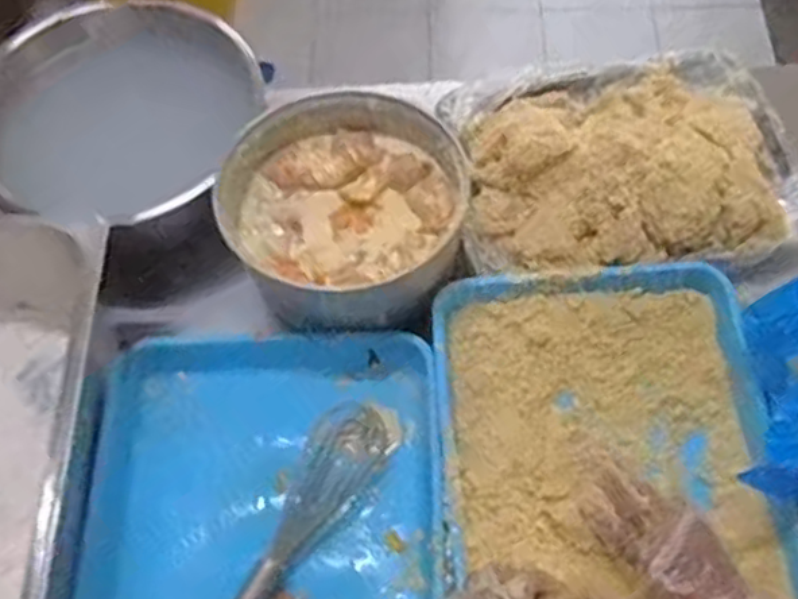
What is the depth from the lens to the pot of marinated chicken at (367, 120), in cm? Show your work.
Edge pixels: (212, 203), (467, 203)
Actual size across the line of sight ≈ 25.1 cm
Size in pixels = 467 - 212 = 255 px
Focal length ≈ 830 px
Depth = focal length * actual size / size in pixels = 830 * 25.1 / 255 = 81.7 cm
